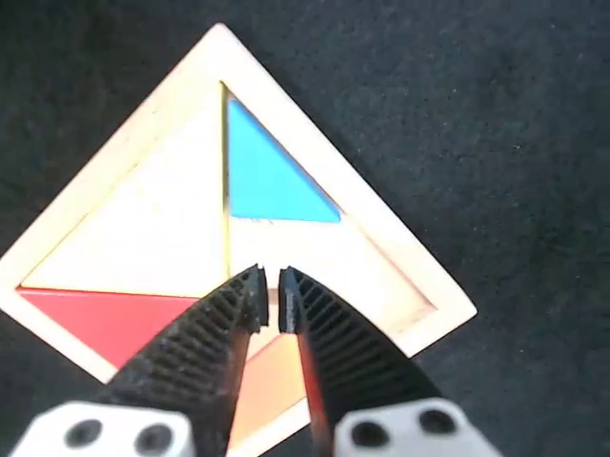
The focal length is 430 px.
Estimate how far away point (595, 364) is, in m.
0.167
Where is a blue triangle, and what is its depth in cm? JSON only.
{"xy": [270, 188], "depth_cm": 13.6}
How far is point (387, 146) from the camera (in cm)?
13.6
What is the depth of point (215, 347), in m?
0.096
